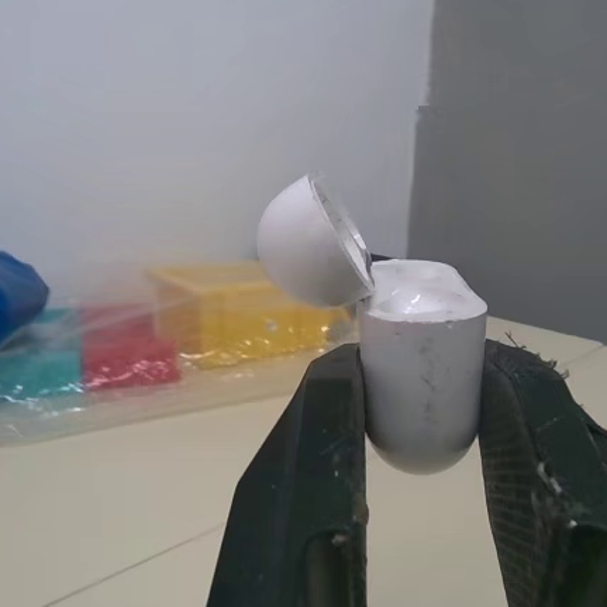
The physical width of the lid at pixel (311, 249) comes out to 15 mm.
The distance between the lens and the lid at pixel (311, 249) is 78 mm.
